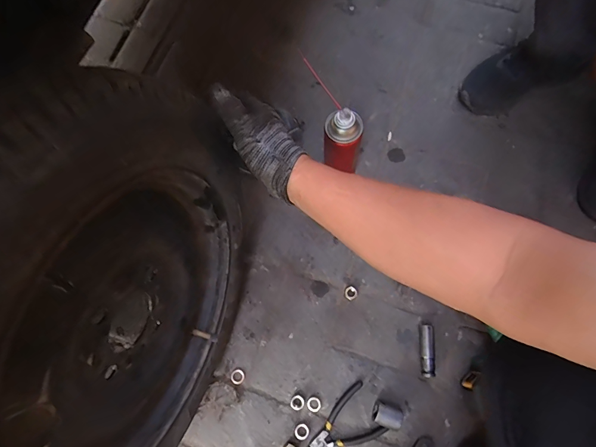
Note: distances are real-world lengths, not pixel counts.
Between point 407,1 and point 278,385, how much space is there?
80.0cm

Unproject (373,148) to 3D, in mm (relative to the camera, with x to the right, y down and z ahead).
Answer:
(145, -144, 689)

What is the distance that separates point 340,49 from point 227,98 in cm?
48.0

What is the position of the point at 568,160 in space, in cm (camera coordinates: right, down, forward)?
(50.4, -11.7, 66.5)

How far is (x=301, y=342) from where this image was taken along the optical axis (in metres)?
0.59

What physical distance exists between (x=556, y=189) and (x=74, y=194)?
76.1 centimetres

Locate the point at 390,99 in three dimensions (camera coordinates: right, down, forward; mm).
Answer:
(185, -248, 718)

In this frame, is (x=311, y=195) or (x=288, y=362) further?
(x=288, y=362)

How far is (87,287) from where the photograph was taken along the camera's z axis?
30.2 centimetres

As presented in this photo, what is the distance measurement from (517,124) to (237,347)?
25.88 inches

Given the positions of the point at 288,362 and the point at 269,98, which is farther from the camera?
the point at 269,98

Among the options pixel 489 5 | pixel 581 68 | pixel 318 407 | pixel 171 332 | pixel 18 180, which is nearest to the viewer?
pixel 18 180

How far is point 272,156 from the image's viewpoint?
0.36m

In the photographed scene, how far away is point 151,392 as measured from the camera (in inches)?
16.76

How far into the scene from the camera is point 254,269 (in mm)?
620

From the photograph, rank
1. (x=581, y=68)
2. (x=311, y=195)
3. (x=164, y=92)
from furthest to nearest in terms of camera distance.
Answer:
(x=581, y=68) > (x=311, y=195) > (x=164, y=92)

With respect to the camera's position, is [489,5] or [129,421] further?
[489,5]

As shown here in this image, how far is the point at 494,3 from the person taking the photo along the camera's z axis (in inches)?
31.36

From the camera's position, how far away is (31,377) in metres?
0.27

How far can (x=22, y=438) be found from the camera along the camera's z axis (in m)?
0.27

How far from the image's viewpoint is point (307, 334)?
23.35 inches

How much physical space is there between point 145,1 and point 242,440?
0.90m

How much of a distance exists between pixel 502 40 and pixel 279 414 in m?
0.83
